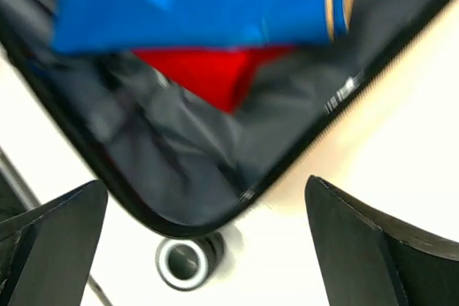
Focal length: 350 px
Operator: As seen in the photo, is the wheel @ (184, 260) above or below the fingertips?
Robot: below
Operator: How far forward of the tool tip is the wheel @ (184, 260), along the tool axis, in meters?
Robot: approximately 0.036 meters
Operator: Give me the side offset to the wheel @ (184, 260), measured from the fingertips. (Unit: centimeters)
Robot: left by 2.4 centimeters
